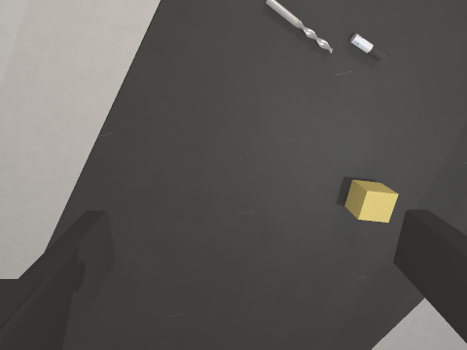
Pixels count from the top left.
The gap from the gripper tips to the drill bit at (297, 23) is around 32.2 cm.
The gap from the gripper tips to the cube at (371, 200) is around 33.6 cm.
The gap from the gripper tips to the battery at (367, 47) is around 34.4 cm.
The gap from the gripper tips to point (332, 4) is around 34.9 cm.
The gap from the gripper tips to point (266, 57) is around 31.1 cm.
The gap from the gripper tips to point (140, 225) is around 36.4 cm.
